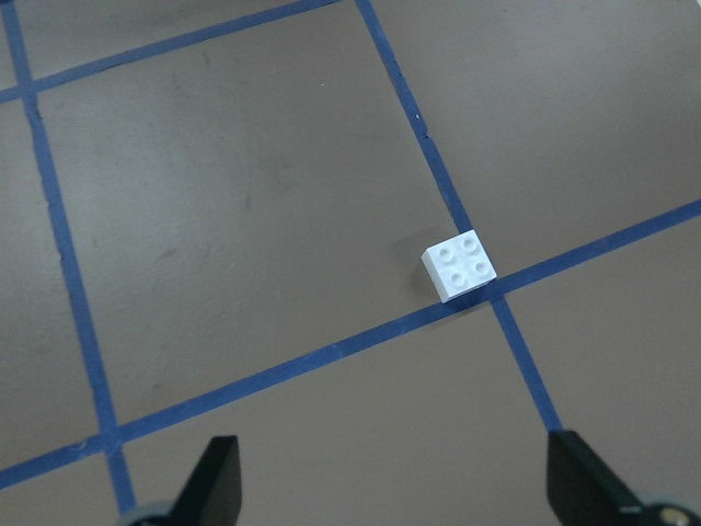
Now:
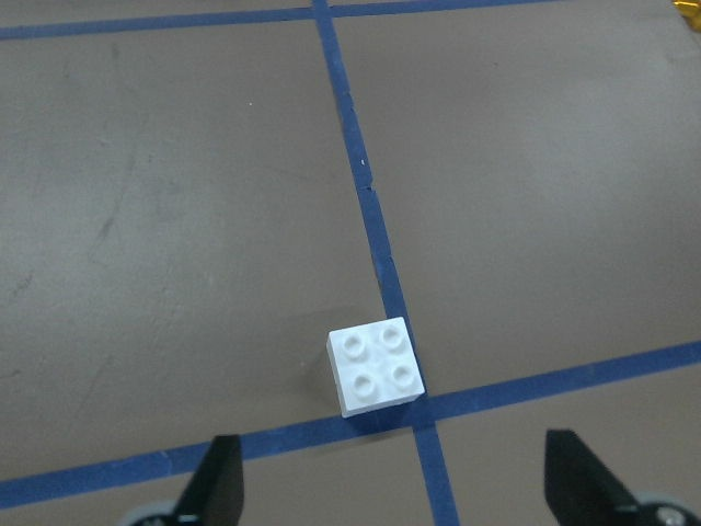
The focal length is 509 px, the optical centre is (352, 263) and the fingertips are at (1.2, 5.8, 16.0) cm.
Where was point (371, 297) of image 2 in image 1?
[445, 219]
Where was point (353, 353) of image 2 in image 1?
[446, 259]
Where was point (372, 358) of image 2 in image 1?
[459, 260]
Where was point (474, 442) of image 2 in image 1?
[532, 303]
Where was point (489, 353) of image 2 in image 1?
[533, 242]
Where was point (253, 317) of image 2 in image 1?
[366, 247]
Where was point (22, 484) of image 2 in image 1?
[252, 379]
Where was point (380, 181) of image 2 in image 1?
[433, 129]
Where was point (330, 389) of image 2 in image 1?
[430, 286]
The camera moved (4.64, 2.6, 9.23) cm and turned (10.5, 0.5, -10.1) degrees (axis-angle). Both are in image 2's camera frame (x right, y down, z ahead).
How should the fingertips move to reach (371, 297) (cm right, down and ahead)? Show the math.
Same point in image 1: (445, 219)
Lens distortion: small
Corrected for the turn = (445, 219) rotated by (-10.5, -0.5, 10.1) degrees = (439, 329)
Shift in x = 439 − 371 = 68 px
Pixels from centre = 439 − 352 = 87 px
Depth = (focal length × move right − pixels from centre × move ahead) ÷ shift = (509 × 4.64 − 87 × 9.23) ÷ 68 = (2361.76 − 803.01) ÷ 68 = 1558.75 ÷ 68 = 22.9 cm
Right of the camera = (x − centre x) × depth ÷ focal length = (371 − 352) × 22.9 ÷ 509 = 0.9 cm
Down from the camera = (y − centre y) × depth ÷ focal length = (297 − 263) × 22.9 ÷ 509 = 1.5 cm
From the fingertips = (right, down, depth) − fingertips = (0.9, 1.5, 22.9) − (1.2, 5.8, 16.0) = (-0.3, -4.3, 6.9) cm
Is that point where the fingertips would close? no
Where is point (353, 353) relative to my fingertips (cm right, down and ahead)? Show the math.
Same point in image 1: (446, 259)
Lens distortion: small
Corrected for the turn = (446, 259) rotated by (-10.5, -0.5, 10.1) degrees = (434, 369)
Shift in x = 434 − 353 = 81 px
Pixels from centre = 434 − 352 = 82 px
Depth = (focal length × move right − pixels from centre × move ahead) ÷ shift = (509 × 4.64 − 82 × 9.23) ÷ 81 = (2361.76 − 756.86) ÷ 81 = 1604.9 ÷ 81 = 19.8 cm
Right of the camera = (x − centre x) × depth ÷ focal length = (353 − 352) × 19.8 ÷ 509 = 0.0 cm
Down from the camera = (y − centre y) × depth ÷ focal length = (353 − 263) × 19.8 ÷ 509 = 3.5 cm
From the fingertips = (right, down, depth) − fingertips = (0.0, 3.5, 19.8) − (1.2, 5.8, 16.0) = (-1.2, -2.3, 3.8) cm
Is that point where the fingertips would close? no
